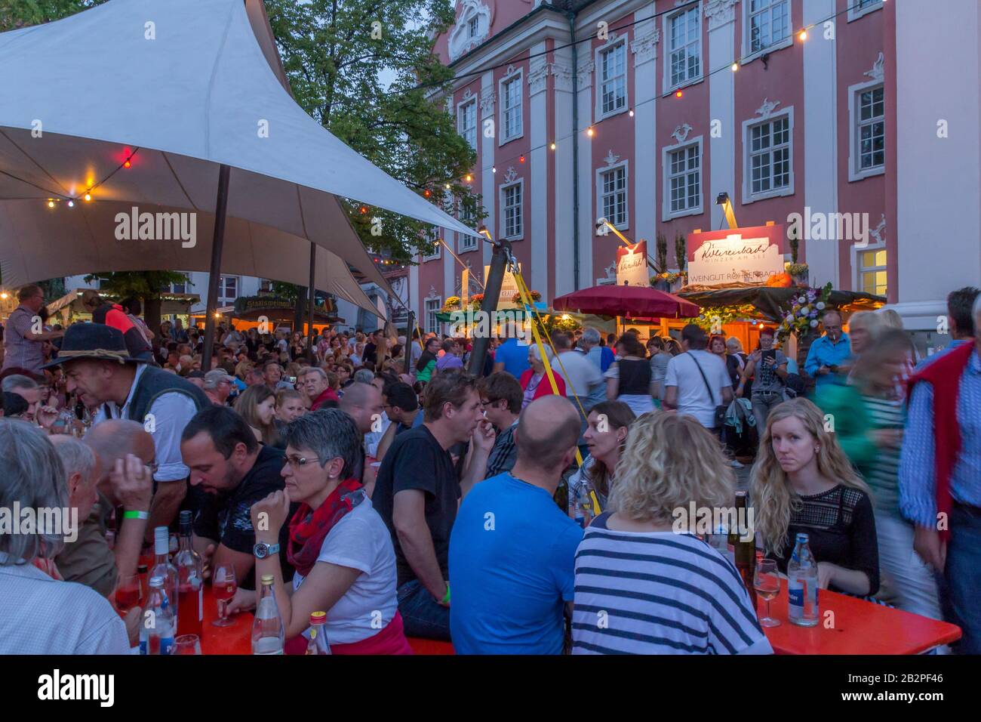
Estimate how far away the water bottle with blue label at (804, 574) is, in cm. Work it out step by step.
Edges: (802, 533), (804, 627)
Actual span: about 35.7 cm
Apparent span = sqrt((804 - 802)^2 + (627 - 533)^2) = 94 px
Focal length: about 740 px
Distance = focal length * actual span / apparent span = 740 * 35.7 / 94 = 281.0 cm
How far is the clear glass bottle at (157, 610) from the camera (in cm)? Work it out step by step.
Edges: (159, 576), (156, 654)
Actual span: about 26.2 cm
Apparent span = sqrt((159 - 156)^2 + (654 - 576)^2) = 78 px
Distance = focal length * actual span / apparent span = 740 * 26.2 / 78 = 248.6 cm
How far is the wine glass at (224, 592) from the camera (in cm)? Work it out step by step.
Edges: (224, 564), (224, 626)
Actual span: about 24.5 cm
Apparent span = 626 - 564 = 62 px
Distance = focal length * actual span / apparent span = 740 * 24.5 / 62 = 292.4 cm
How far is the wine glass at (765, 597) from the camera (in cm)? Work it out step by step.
Edges: (767, 559), (767, 627)
Actual span: about 27.2 cm
Apparent span = 627 - 559 = 68 px
Distance = focal length * actual span / apparent span = 740 * 27.2 / 68 = 296.0 cm
